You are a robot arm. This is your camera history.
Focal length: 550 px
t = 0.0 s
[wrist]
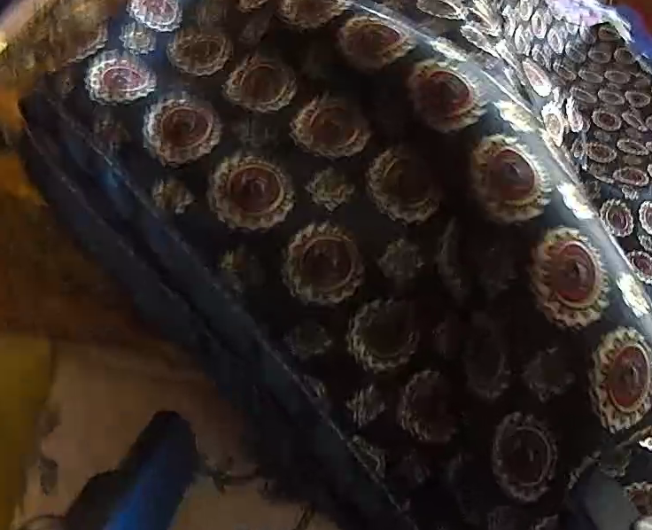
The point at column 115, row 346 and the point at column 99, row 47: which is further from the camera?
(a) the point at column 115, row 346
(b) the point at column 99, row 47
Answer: (a) the point at column 115, row 346
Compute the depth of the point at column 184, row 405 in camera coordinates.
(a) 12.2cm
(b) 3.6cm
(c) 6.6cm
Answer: (a) 12.2cm
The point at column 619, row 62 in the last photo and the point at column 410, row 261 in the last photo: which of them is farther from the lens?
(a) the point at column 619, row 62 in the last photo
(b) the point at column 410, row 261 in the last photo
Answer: (a) the point at column 619, row 62 in the last photo
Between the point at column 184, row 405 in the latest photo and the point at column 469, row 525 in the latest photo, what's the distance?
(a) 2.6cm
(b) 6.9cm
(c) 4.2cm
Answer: (b) 6.9cm
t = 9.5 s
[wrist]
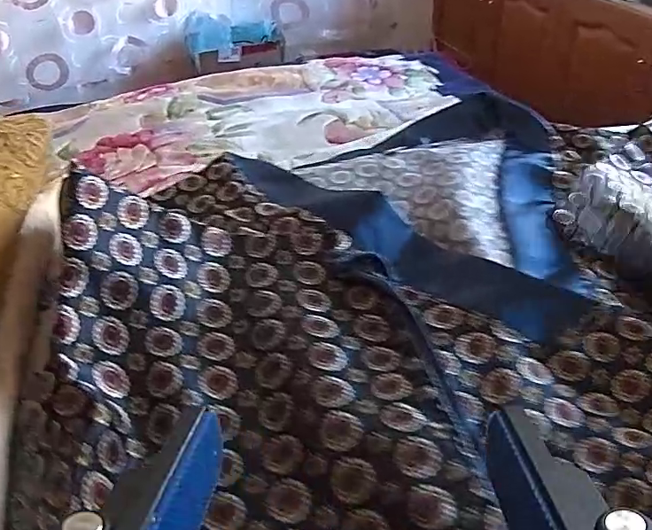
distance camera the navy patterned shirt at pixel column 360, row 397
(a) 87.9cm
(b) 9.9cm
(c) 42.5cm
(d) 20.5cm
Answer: (d) 20.5cm
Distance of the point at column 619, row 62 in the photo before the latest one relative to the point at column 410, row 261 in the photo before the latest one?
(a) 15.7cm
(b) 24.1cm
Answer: (b) 24.1cm
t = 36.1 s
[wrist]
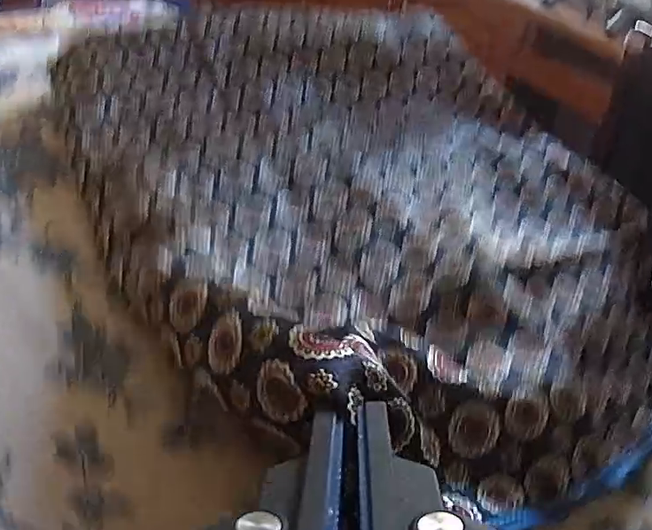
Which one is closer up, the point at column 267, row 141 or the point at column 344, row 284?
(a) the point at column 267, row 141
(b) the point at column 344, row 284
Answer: (b) the point at column 344, row 284
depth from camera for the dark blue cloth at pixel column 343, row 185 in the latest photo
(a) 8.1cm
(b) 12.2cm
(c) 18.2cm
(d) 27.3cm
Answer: (d) 27.3cm
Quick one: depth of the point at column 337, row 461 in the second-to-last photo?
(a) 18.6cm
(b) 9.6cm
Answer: (a) 18.6cm
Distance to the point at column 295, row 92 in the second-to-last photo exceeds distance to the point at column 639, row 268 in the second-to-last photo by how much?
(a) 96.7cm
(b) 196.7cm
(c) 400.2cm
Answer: (a) 96.7cm
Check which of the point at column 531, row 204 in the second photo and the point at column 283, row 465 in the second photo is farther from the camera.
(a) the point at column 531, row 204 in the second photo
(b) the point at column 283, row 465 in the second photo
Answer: (a) the point at column 531, row 204 in the second photo
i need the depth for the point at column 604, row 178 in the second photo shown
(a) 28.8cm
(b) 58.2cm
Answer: (a) 28.8cm
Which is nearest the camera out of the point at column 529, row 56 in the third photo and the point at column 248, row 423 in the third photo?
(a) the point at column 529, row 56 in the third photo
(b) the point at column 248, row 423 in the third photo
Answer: (b) the point at column 248, row 423 in the third photo
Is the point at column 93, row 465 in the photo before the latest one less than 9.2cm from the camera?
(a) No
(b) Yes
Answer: (a) No
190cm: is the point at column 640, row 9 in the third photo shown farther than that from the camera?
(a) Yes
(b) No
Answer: (b) No
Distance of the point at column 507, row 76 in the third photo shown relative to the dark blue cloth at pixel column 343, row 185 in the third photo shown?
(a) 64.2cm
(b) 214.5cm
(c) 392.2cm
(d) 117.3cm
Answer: (d) 117.3cm
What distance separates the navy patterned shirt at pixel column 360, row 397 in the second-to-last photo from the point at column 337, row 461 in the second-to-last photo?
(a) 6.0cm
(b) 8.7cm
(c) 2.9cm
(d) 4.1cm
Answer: (c) 2.9cm
